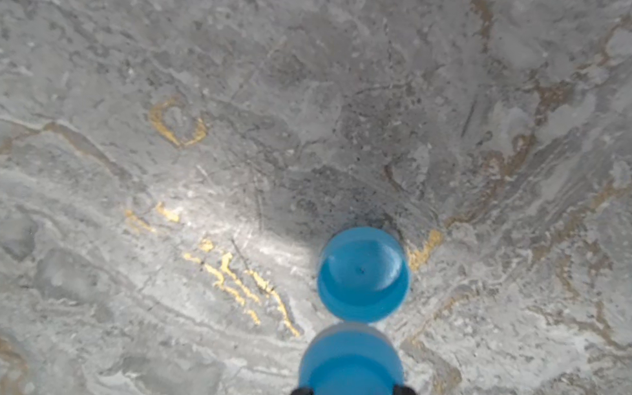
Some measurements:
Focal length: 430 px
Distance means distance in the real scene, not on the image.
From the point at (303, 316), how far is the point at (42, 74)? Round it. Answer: 9 cm
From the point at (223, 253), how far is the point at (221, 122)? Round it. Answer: 4 cm
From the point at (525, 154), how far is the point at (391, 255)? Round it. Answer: 5 cm
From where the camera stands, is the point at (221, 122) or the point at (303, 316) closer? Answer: The point at (221, 122)
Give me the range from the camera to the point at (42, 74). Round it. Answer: 11 cm
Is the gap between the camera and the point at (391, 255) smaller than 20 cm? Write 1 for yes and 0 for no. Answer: 1
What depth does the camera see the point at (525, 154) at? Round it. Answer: 12 cm
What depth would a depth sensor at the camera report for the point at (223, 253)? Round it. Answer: 13 cm
